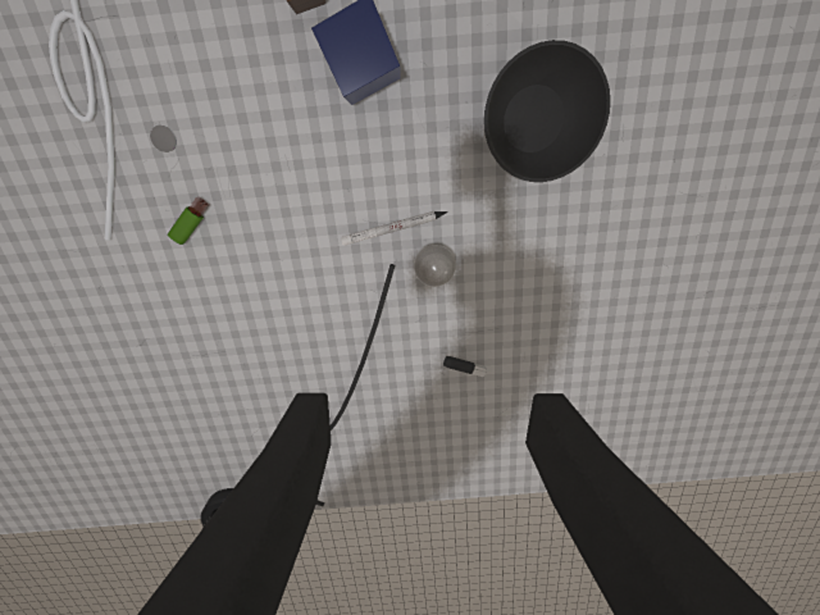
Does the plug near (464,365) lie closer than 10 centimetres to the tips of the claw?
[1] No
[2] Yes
1
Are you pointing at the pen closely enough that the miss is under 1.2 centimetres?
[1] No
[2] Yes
1
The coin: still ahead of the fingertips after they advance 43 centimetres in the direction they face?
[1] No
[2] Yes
1
